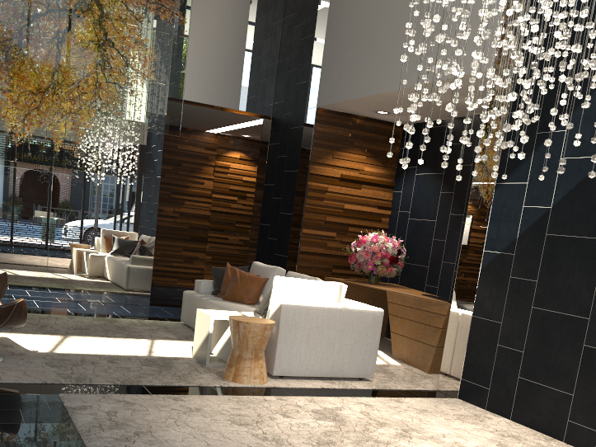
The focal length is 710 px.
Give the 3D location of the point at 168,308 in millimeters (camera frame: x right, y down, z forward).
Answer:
(-1817, 1171, 9900)

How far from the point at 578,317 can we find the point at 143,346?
3866 mm

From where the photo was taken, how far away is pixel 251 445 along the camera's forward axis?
4034 mm

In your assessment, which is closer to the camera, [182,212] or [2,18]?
[2,18]

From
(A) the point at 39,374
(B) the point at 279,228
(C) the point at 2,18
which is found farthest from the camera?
(B) the point at 279,228

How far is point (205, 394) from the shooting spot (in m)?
5.18

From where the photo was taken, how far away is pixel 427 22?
4371 mm

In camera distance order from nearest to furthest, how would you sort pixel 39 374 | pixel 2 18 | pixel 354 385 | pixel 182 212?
1. pixel 39 374
2. pixel 354 385
3. pixel 2 18
4. pixel 182 212

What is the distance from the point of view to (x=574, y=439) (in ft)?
16.4

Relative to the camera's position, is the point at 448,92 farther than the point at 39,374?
Yes

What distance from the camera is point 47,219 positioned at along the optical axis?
924cm

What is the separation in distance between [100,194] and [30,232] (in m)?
1.02

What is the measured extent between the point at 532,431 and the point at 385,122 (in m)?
5.34

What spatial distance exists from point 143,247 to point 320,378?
4.37m

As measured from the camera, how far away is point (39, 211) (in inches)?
362

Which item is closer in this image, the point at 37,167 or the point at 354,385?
the point at 354,385

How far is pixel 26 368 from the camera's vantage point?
5263 millimetres

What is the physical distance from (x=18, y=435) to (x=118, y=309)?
5461 mm

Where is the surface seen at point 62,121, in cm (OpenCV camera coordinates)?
(-270, -114, 842)

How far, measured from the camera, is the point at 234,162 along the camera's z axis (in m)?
13.4

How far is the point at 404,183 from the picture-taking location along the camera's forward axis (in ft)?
31.8

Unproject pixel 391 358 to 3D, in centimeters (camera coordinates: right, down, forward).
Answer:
(105, 150, 788)

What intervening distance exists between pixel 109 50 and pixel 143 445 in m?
5.93
